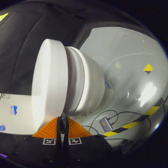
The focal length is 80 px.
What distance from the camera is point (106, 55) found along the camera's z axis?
1.804 ft

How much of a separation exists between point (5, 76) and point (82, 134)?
103.0 cm

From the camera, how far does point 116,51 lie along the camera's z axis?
1.593 feet

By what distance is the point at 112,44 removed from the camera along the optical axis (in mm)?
507

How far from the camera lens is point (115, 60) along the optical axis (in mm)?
482

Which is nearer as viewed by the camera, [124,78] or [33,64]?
[124,78]

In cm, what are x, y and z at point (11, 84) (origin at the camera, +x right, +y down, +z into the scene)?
(-92.3, 0.4, 63.6)

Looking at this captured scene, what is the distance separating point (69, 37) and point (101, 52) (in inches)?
20.51

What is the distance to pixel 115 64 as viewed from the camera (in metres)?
0.484

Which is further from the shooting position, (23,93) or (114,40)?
(23,93)

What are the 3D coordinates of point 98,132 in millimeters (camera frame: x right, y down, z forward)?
(123, 349, 382)

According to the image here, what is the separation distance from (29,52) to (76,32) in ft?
2.221

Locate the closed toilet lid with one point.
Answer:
[49, 79]

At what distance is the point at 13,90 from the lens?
28.02 inches

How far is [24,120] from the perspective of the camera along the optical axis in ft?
0.941

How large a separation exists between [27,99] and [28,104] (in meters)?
0.045

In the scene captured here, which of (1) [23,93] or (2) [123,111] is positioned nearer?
(2) [123,111]

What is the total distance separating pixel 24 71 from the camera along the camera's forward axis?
0.680 metres
